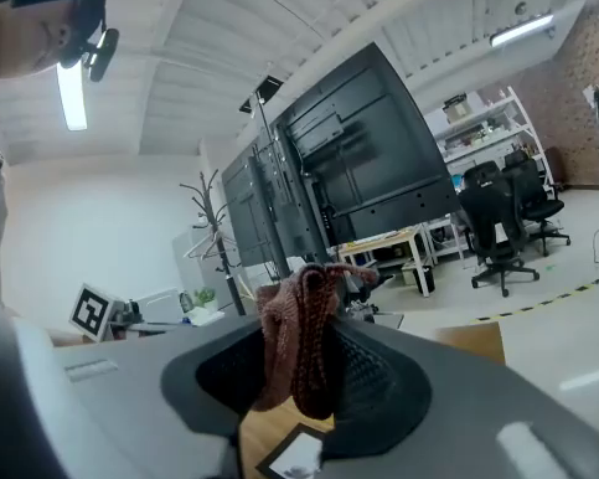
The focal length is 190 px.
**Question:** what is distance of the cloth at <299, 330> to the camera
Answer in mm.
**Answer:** 91 mm.

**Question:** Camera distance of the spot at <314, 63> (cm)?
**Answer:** 154.0 cm.

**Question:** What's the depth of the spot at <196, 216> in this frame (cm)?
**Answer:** 222.7 cm.

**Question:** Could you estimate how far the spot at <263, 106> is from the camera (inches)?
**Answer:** 29.2 in.

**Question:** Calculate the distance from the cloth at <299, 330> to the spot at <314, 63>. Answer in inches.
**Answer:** 95.4 in.

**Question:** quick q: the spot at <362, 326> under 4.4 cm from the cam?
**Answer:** No.

